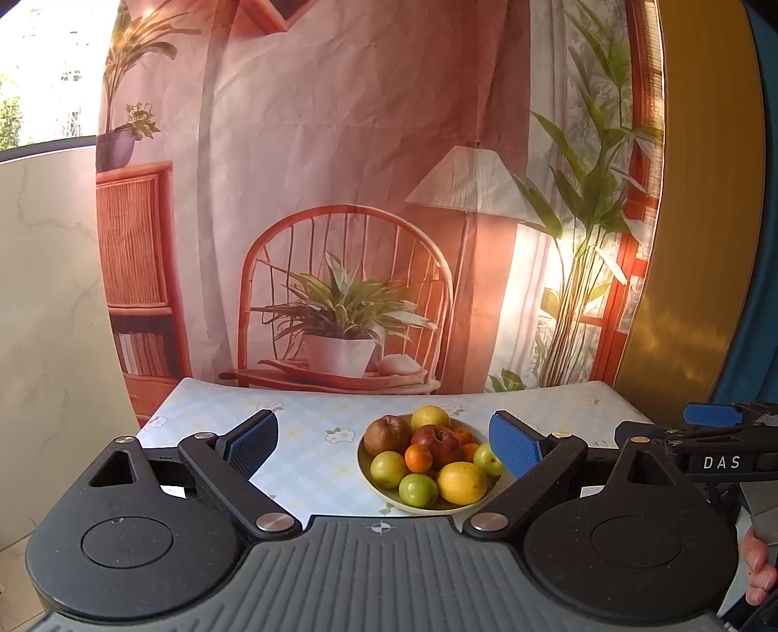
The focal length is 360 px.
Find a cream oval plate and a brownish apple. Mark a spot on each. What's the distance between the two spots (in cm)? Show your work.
Cream oval plate: at (441, 507), depth ≈ 38.7 cm
Brownish apple: at (387, 433), depth ≈ 44.9 cm
Gap across the image ≈ 10.0 cm
Depth gap = 44.9 - 38.7 = 6.2 cm
Distance = √(gap across the image² + depth gap²) = √(10.0² + 6.2²) = 11.8 cm
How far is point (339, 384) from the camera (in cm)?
72.6
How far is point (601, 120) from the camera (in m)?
0.56
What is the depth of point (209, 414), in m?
0.53
